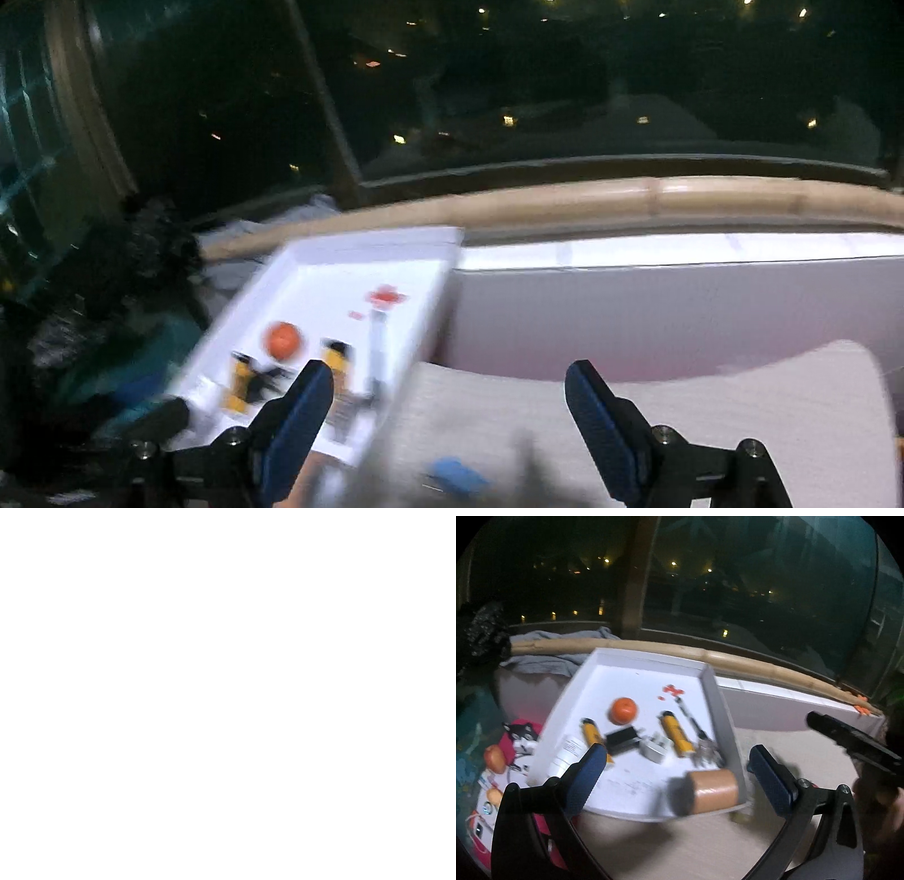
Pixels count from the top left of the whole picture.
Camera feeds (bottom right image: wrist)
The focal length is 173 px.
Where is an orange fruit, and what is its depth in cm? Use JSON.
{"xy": [623, 711], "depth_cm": 23.3}
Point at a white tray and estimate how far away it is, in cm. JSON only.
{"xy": [713, 689], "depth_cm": 32.4}
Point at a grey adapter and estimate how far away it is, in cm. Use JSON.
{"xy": [655, 747], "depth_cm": 20.1}
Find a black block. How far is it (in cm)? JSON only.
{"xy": [621, 738], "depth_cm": 20.8}
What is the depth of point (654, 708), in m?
0.290
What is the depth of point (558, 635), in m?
0.357
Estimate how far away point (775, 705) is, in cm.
44.0
